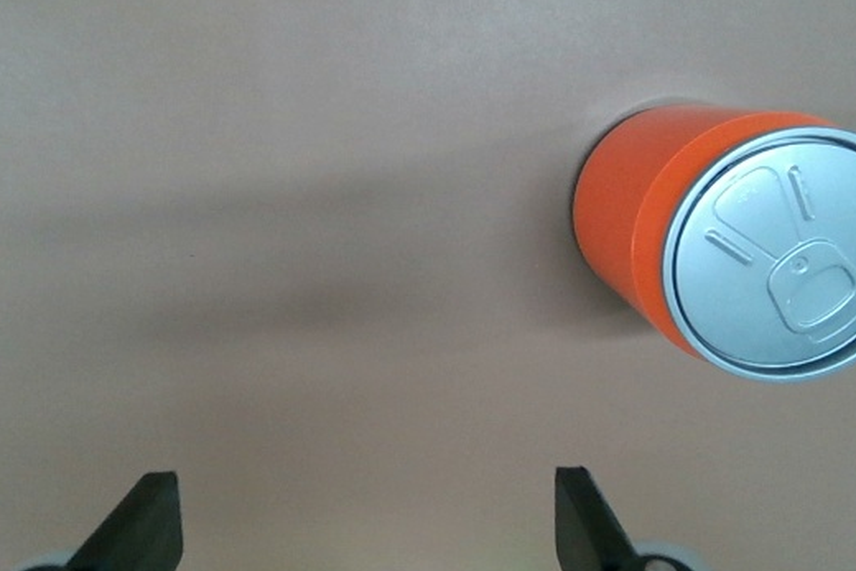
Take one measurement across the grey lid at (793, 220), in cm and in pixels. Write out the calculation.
True span ≈ 16.1 cm
Endpoints: (788, 130), (803, 375)
Span in pixels = √((803 − 788)² + (375 − 130)²) = 245 px
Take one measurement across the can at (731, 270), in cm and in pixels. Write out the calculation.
True span ≈ 16.4 cm
Endpoints: (693, 355), (803, 114)
Span in pixels = √((803 − 693)² + (355 − 114)²) = 265 px
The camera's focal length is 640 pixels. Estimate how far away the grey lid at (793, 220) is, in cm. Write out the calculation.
Depth = focal length × true span ÷ span in pixels = 640 × 16.1 ÷ 245 = 42.1 cm
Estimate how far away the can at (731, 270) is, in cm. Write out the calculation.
Depth = focal length × true span ÷ span in pixels = 640 × 16.4 ÷ 265 = 39.6 cm
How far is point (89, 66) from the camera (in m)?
0.567
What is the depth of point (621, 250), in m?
0.460
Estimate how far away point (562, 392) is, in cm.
63.8
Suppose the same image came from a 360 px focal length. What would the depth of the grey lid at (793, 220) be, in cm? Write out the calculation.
Depth = focal length × true span ÷ span in pixels = 360 × 16.1 ÷ 245 = 23.7 cm
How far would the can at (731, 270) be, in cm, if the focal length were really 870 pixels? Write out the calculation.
Depth = focal length × true span ÷ span in pixels = 870 × 16.4 ÷ 265 = 53.8 cm
